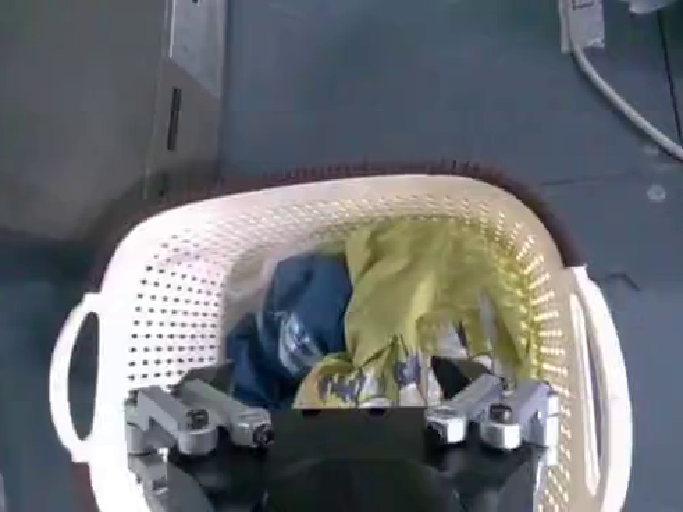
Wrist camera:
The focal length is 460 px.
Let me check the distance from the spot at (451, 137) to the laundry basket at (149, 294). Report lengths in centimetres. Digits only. 41.5
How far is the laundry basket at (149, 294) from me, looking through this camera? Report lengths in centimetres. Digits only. 49.1
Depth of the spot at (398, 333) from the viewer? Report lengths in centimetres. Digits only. 42.9
